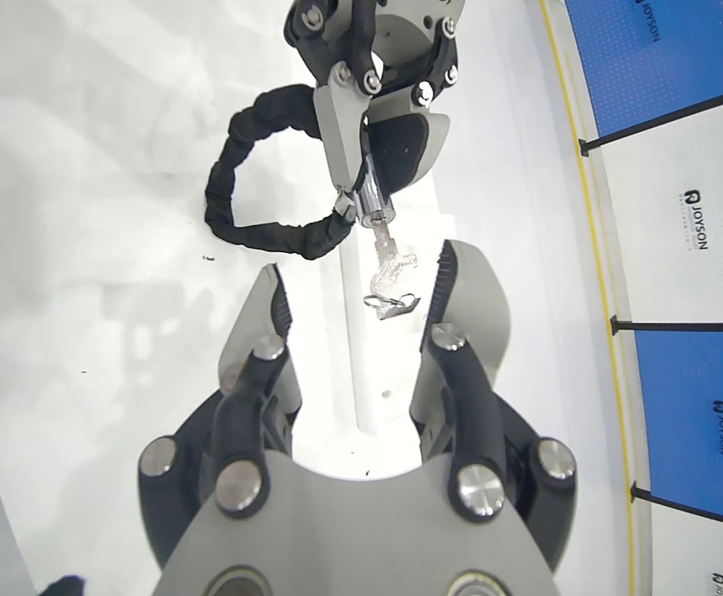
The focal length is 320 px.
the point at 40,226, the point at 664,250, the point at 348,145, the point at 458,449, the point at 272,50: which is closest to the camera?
the point at 458,449

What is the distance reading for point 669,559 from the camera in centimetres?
271.0

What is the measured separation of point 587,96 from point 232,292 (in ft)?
11.81

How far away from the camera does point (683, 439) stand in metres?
2.75

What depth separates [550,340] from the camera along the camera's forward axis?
6.559 feet

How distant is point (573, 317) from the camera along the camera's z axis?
2.22 m

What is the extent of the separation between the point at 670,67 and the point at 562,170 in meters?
1.22

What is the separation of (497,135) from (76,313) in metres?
2.07

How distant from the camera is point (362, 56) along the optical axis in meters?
0.12

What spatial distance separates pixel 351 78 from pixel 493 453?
0.15 m

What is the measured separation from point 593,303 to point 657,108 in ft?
5.51

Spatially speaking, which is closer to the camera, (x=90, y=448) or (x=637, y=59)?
(x=90, y=448)

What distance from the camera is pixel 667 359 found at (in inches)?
110.80

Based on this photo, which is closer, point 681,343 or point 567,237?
point 567,237

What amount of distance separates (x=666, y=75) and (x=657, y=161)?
669 mm

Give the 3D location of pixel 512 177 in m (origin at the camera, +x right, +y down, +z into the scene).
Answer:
(0.909, -0.727, 1.849)

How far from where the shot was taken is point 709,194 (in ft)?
7.19

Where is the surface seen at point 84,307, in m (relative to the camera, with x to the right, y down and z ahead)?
(-0.258, 0.010, 0.293)

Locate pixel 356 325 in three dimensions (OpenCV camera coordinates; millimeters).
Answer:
(-10, 39, 454)

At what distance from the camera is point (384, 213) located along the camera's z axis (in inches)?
5.95

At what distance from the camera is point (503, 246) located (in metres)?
1.75

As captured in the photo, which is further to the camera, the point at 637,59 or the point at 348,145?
the point at 637,59

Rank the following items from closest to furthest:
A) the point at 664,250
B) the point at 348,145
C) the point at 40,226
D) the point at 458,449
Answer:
the point at 458,449, the point at 348,145, the point at 40,226, the point at 664,250
